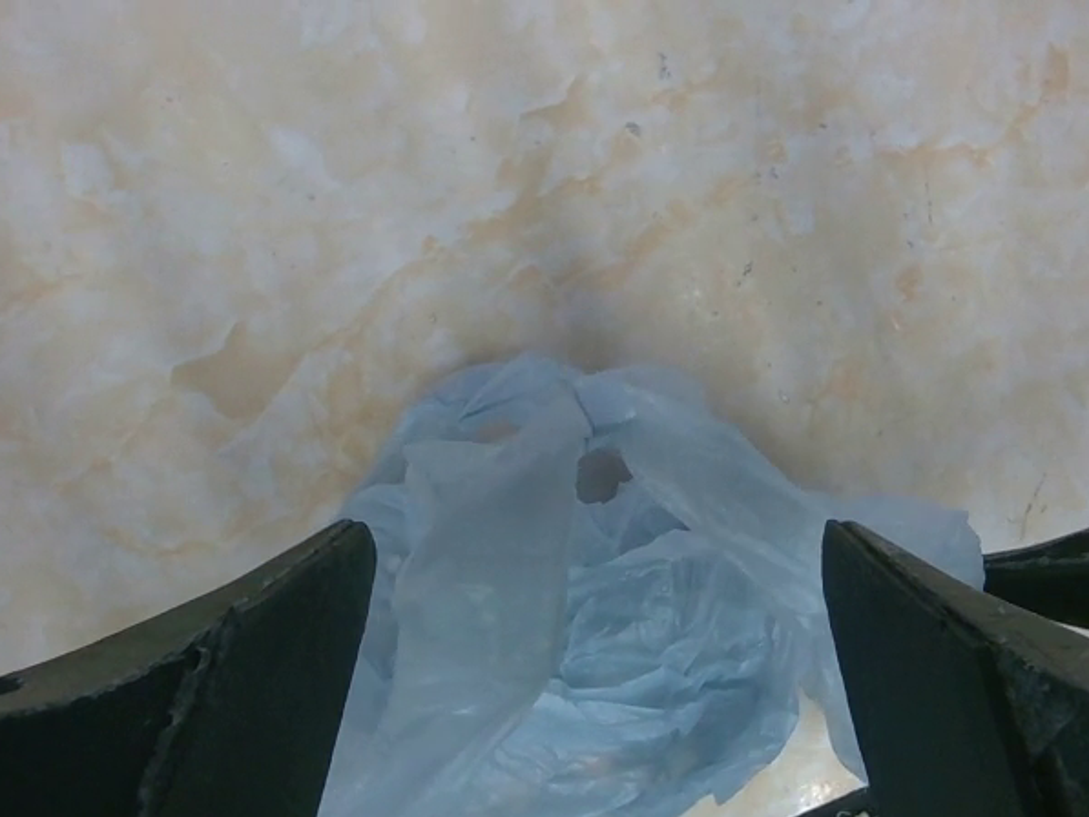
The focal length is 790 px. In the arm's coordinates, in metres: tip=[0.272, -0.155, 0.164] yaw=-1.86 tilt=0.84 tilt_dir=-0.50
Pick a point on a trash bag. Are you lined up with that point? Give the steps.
Trash bag: at (601, 646)
Spot straight below the gripper: (503, 470)
Gap right in the picture ≈ 0.020 m
Gap up in the picture ≈ -0.045 m
Picture right, in the arm's axes = (cos(yaw), sin(yaw)) = (cos(-1.86), sin(-1.86)) = (-0.285, -0.958)
Picture up, in the arm's axes = (-sin(yaw), cos(yaw)) = (0.958, -0.285)
Move = gap right × picture right + gap up × picture up = 0.020 × (-0.285, -0.958) + (-0.045) × (0.958, -0.285) = (-0.049, -0.006) m
Target = tip + move = (0.272, -0.155) + (-0.049, -0.006) = (0.223, -0.161) m
Length of the move = √((-0.049)² + (-0.006)²) = 0.049 m
Lined up (within 0.02 m)? 0.049 ≥ 0.02, so no
